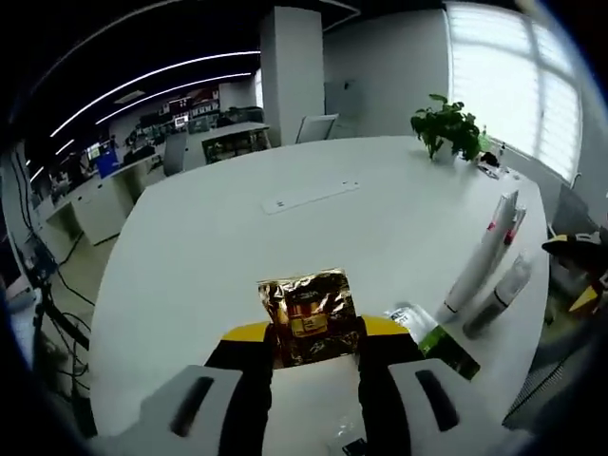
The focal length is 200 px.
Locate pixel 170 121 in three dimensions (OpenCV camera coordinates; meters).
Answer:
(-3.505, -2.697, 3.665)

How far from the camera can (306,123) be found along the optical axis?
103.7cm

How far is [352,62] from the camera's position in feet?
7.843

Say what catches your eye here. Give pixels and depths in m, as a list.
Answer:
- white worktop [218, 246]: 0.361 m
- crinkled gold foil sachet [307, 317]: 0.117 m

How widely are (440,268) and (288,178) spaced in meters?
0.499

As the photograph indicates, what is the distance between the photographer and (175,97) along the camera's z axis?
3661 mm

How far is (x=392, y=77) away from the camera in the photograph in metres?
2.019

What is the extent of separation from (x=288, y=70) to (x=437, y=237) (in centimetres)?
281.6

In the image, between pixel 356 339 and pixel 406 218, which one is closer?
pixel 356 339

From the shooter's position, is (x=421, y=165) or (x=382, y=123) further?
(x=382, y=123)

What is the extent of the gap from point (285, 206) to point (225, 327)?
0.310 m

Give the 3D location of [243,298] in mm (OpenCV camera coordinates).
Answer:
(-93, 102, 265)

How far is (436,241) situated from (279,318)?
35.2 centimetres

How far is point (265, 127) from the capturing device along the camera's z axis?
7.080 ft

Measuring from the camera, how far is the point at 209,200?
53.0 centimetres

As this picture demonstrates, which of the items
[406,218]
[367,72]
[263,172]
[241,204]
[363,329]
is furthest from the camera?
[367,72]

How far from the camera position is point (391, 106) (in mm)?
2281

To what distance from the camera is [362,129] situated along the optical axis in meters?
2.906
